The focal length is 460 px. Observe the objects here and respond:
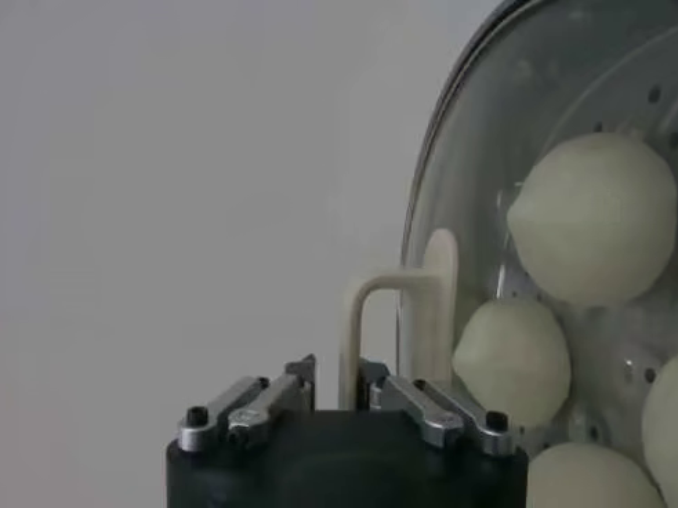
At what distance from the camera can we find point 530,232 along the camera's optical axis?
0.198m

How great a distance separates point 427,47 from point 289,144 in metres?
0.178

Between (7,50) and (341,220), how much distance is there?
0.389m

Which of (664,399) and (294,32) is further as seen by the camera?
(294,32)

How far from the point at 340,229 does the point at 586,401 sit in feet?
1.049

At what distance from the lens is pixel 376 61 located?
0.477 meters

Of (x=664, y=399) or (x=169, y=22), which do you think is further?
(x=169, y=22)

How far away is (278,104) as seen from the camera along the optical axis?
472 millimetres

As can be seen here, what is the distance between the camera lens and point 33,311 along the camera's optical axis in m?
0.474

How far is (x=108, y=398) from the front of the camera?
1.582 ft

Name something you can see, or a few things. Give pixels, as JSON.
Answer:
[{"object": "cream bar handle", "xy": [352, 331]}]

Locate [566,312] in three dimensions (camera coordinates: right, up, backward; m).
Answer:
(0.119, -0.031, -0.243)

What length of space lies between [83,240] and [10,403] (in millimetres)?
194

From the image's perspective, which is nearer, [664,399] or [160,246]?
[664,399]

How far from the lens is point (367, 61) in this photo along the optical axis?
0.476 m

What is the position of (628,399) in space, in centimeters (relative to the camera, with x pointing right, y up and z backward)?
(12.8, -6.4, -20.5)

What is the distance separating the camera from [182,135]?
0.472 meters

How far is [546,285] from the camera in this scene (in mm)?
206
